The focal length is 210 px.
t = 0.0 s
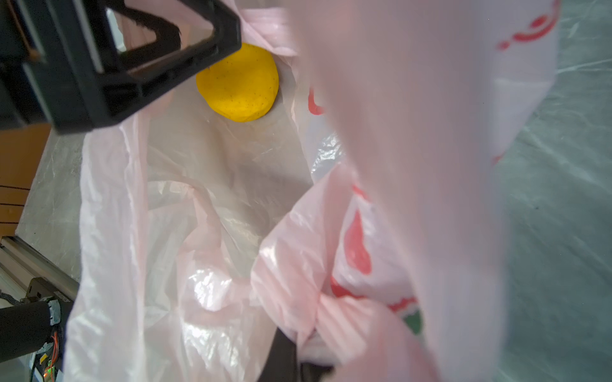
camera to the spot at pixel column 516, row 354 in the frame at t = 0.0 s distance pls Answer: Approx. 131 mm
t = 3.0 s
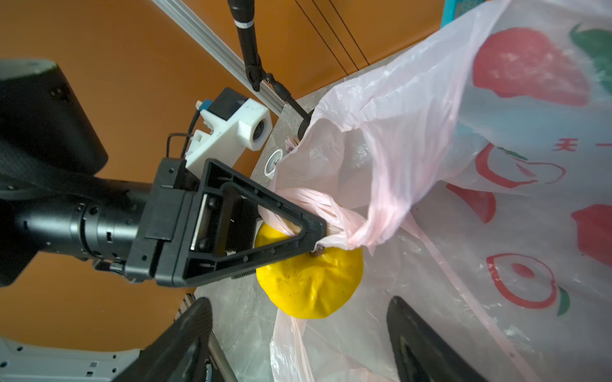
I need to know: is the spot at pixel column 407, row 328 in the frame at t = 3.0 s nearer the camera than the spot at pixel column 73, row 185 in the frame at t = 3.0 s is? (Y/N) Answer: Y
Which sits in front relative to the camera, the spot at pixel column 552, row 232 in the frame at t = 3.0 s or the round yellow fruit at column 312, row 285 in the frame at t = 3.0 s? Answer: The round yellow fruit at column 312, row 285 in the frame at t = 3.0 s
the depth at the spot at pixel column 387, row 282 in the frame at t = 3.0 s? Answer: Approx. 280 mm
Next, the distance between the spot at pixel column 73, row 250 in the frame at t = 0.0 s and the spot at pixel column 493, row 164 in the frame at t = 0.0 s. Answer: Approx. 553 mm
